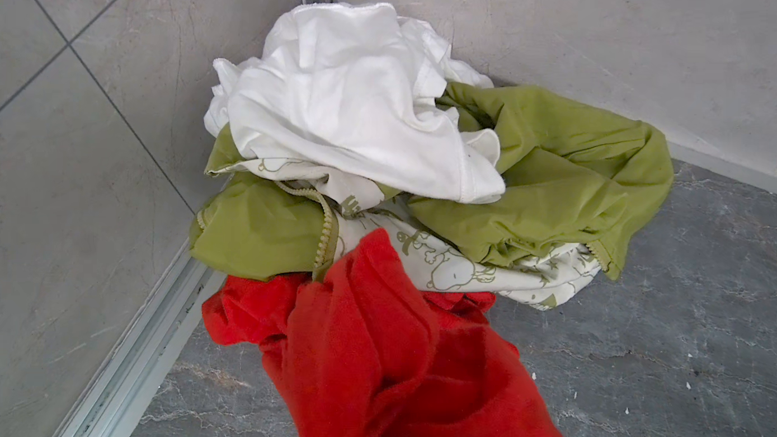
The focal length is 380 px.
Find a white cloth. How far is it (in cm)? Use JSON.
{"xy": [330, 111], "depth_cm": 23.8}
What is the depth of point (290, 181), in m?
0.25
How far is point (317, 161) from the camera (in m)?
0.24
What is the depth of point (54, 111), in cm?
24.0
